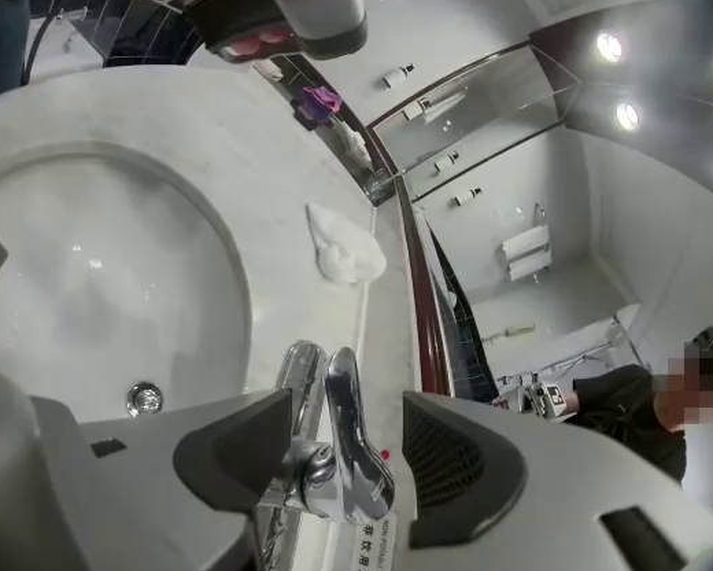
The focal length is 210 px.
How far is the spot at <436, 172> located from the spot at <177, 382>? Report lengths in inches. Leave out the unit. 56.2
depth from camera for the spot at <221, 191>
Report lengths in inches. Leave out the unit. 8.6
So is the spot at <425, 185> further from the camera than 100 inches, would you say? Yes or no? no
Can you estimate how far the spot at <270, 217> is from the spot at <425, 185>? Report lengths in inches. Leave out the unit. 47.0
